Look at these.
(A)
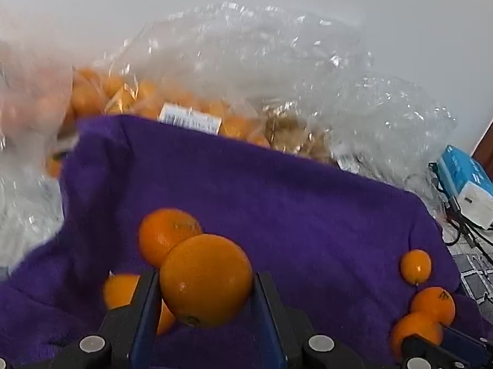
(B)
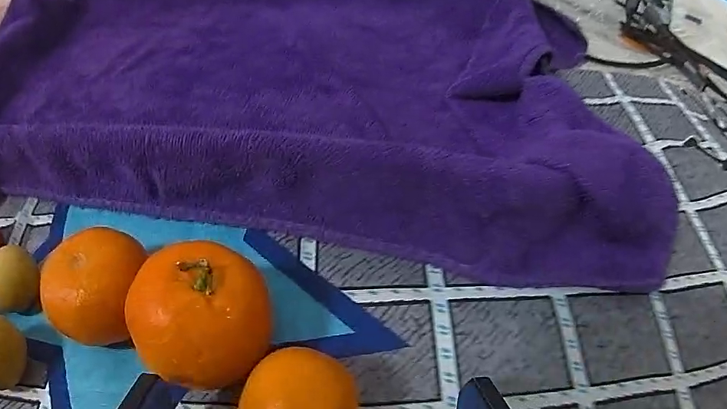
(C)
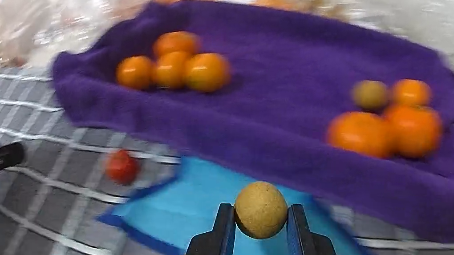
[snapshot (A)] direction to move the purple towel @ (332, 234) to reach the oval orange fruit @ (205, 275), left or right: left
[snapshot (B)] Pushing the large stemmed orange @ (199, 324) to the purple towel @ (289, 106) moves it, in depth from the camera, farther
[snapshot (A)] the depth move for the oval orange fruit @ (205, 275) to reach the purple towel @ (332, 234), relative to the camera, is farther
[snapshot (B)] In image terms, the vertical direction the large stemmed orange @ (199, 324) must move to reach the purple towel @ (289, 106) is up.
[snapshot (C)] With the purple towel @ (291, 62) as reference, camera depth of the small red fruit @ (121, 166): closer.
